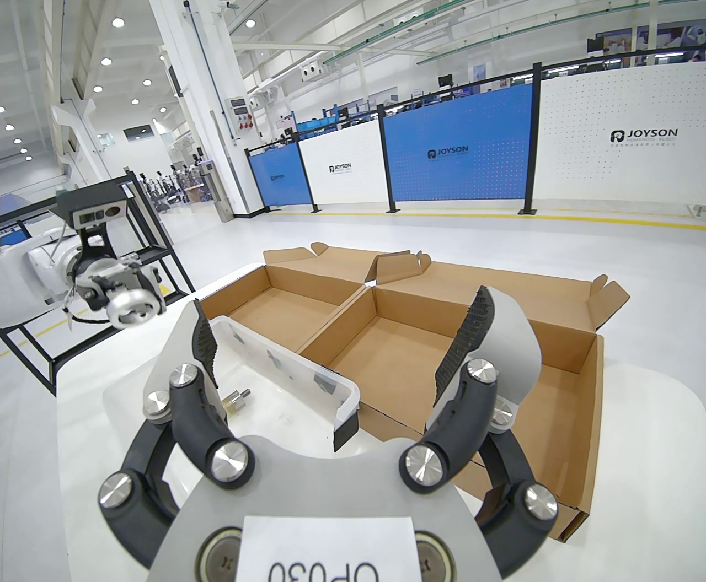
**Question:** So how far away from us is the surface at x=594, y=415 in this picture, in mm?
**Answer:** about 218mm

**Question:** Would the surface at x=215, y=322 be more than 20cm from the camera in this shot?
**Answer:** yes

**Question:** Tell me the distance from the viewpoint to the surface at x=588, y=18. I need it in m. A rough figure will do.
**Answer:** about 3.00m

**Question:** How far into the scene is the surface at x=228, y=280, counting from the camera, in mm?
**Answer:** about 816mm

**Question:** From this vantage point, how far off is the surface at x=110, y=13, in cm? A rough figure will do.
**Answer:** about 275cm

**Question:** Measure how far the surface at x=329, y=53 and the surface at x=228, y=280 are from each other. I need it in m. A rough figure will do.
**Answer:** about 6.16m

